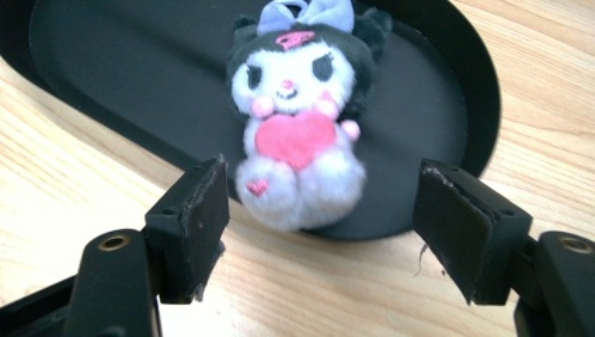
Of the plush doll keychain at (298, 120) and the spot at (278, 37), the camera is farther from the spot at (278, 37).
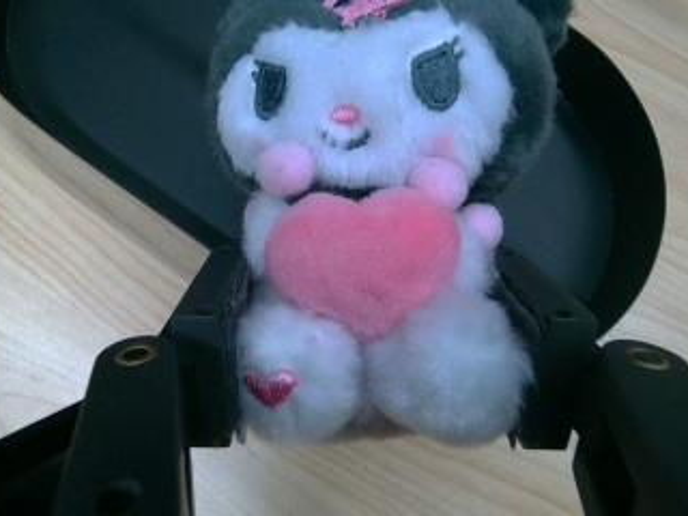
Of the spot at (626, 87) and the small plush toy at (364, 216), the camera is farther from the spot at (626, 87).
